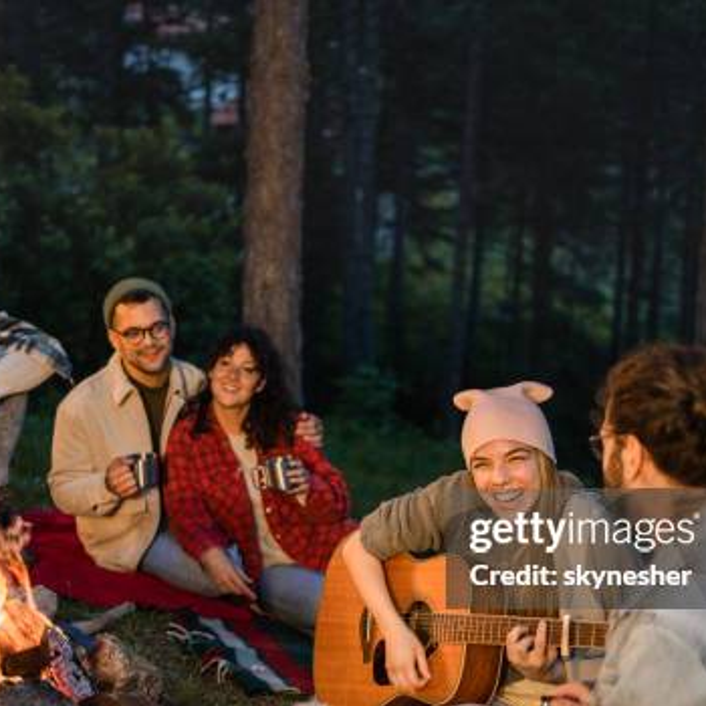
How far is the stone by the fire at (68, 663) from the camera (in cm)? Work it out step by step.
Edges: (48, 627), (85, 700)
Real size ≈ 30.8 cm
Apparent size = √((85 - 48)² + (700 - 627)²) = 82 px
Focal length ≈ 1280 px
Distance from the camera = focal length × real size / apparent size = 1280 × 30.8 / 82 = 480.8 cm
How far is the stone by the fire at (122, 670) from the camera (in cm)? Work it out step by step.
Edges: (89, 671), (159, 671)
Real size ≈ 27.4 cm
Apparent size = 159 - 89 = 70 px
Distance from the camera = focal length × real size / apparent size = 1280 × 27.4 / 70 = 501.0 cm
